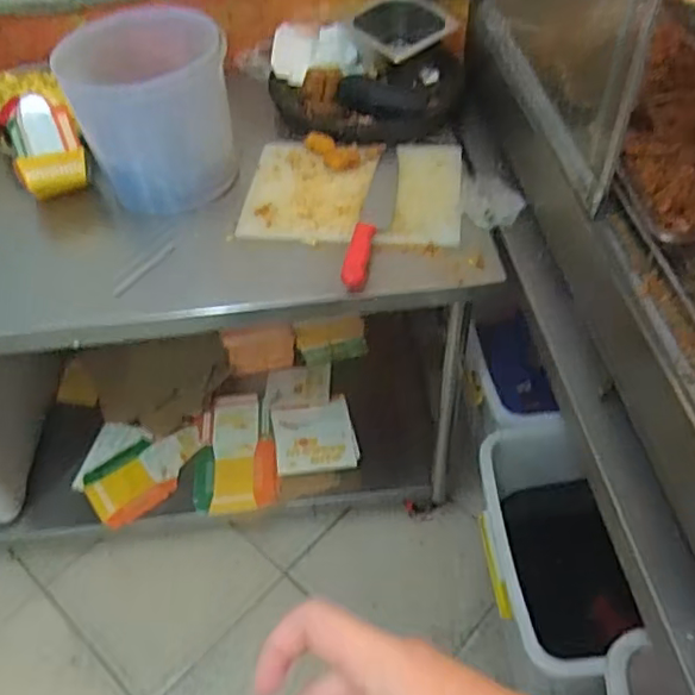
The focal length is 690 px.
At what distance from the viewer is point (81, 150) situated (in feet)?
3.67

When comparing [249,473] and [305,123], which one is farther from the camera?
[249,473]

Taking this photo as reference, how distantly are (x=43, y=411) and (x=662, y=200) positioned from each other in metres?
1.32

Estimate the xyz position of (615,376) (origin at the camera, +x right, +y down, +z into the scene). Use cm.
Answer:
(32.1, 3.5, 82.7)

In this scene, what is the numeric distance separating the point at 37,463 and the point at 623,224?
51.75 inches

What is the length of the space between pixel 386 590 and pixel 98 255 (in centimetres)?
96.9

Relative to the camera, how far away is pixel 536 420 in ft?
3.87

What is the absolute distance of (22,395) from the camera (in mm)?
1437

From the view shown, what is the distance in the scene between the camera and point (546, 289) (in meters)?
0.94

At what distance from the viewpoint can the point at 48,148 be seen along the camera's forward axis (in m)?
1.16

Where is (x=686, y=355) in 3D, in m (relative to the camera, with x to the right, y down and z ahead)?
(0.343, 0.008, 0.701)

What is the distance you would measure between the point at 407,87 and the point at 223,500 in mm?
915

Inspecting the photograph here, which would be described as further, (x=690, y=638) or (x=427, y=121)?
(x=427, y=121)

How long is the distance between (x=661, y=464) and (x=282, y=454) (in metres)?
0.88

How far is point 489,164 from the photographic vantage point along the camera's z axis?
1.12 m

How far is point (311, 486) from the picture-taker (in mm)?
1465

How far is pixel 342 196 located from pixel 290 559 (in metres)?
0.84

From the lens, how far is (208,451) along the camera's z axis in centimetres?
154.8

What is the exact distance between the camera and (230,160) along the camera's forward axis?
1128 millimetres

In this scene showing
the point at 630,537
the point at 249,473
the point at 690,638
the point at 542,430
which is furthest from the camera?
the point at 249,473

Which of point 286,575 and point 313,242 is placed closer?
point 313,242

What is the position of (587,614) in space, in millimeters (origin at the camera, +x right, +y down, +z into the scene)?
(395, 440, 1141)

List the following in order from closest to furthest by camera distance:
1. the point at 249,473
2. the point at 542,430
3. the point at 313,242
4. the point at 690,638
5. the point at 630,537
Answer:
the point at 690,638 → the point at 630,537 → the point at 313,242 → the point at 542,430 → the point at 249,473
